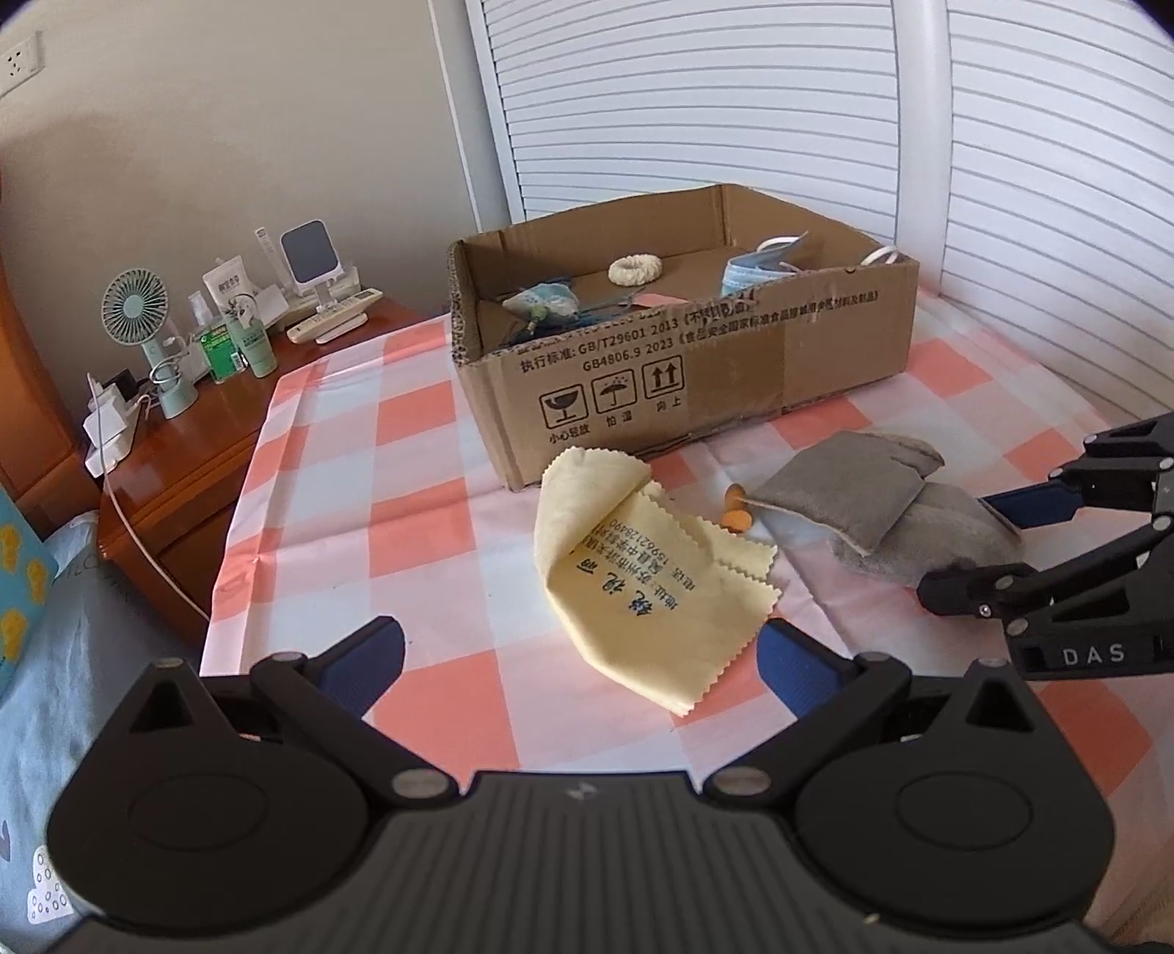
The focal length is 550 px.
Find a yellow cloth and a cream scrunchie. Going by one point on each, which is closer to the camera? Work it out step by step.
Yellow cloth: pixel (658, 597), depth ≈ 20.8 cm
Cream scrunchie: pixel (633, 269), depth ≈ 42.8 cm
Depths: 20.8 < 42.8
Answer: yellow cloth
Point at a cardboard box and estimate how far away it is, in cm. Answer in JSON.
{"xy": [654, 379], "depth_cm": 25.0}
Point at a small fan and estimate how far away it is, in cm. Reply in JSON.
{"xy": [136, 296], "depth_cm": 50.1}
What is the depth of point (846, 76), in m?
0.371
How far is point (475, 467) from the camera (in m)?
0.301
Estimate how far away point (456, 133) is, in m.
0.837
